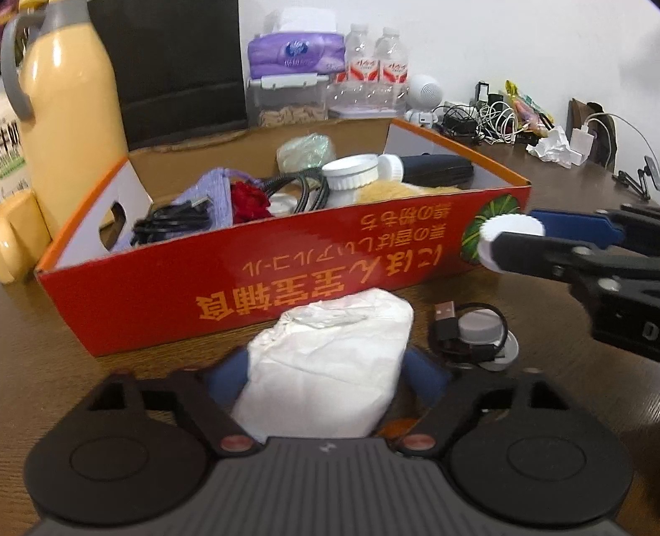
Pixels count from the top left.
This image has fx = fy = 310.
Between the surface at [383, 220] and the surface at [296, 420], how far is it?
approximately 0.110 m
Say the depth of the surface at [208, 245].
approximately 0.138 m
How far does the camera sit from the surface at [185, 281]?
approximately 0.146 m
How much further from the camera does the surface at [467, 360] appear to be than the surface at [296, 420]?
approximately 0.027 m
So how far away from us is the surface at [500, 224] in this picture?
approximately 0.146 m
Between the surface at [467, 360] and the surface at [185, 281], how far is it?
approximately 0.154 m
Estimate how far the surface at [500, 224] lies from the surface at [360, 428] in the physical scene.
approximately 0.122 m
